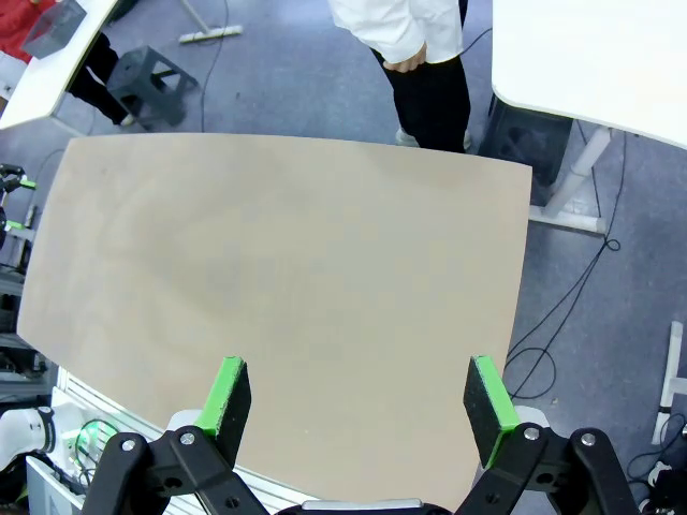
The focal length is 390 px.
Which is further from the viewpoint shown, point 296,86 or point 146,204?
point 296,86

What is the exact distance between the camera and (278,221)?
66.9 centimetres

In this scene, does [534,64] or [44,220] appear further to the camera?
[44,220]

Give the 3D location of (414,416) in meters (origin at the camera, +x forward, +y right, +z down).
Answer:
(0.550, 0.104, 0.226)

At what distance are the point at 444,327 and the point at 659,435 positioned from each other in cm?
135.4

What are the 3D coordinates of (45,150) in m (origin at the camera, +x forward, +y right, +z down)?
(2.385, -2.437, -0.941)

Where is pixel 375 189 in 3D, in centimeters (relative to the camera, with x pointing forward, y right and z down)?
(63.9, 4.9, -12.8)

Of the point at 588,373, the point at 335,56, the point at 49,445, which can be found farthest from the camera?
the point at 335,56

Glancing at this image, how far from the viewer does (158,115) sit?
2.025 meters

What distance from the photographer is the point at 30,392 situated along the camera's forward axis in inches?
65.72

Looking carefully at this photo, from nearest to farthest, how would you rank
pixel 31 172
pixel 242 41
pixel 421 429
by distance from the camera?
pixel 421 429, pixel 242 41, pixel 31 172

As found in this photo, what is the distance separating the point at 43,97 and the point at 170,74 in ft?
3.310

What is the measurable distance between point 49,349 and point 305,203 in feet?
2.484

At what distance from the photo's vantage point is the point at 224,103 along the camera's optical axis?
192.1 cm

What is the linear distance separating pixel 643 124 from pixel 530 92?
238 millimetres

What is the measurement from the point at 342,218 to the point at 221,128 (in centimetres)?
154.2

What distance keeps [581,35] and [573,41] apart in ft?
0.102

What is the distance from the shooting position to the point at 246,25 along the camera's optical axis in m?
2.035

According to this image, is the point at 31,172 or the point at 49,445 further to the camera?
the point at 31,172

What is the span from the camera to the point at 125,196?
0.783 meters

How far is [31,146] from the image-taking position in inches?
97.26

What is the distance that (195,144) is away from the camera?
2.491 feet

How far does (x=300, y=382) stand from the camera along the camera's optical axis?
60.3 centimetres
